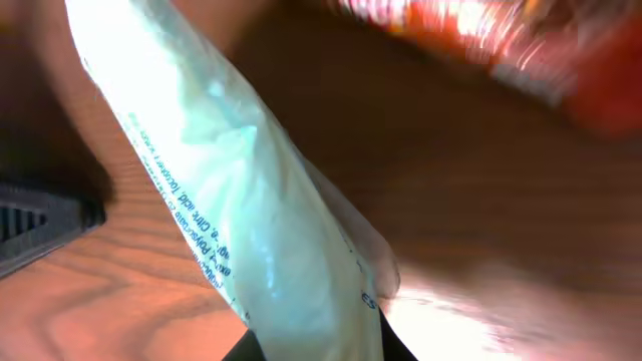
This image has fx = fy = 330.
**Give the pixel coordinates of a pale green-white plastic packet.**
<241, 201>

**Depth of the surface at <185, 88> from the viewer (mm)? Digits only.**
72

